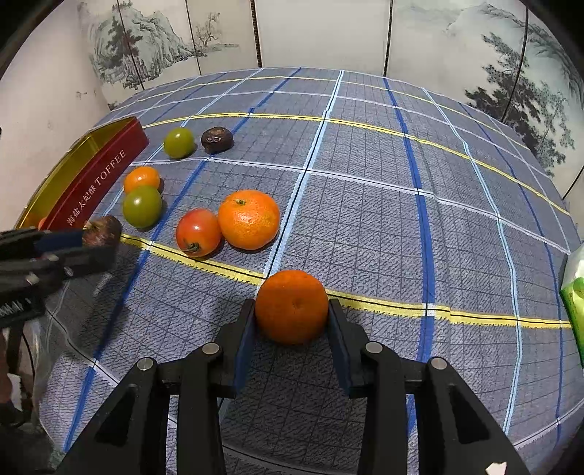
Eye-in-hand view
### Suppose something hits the red tomato @ column 197, row 235 on the side next to the orange @ column 291, row 300. Does the red tomato @ column 197, row 235 move right or left in the image?
left

### Sweeping your eyes across the image from left to right, which do you reach first, the red tomato @ column 197, row 235 or the orange @ column 291, row 300?
the red tomato

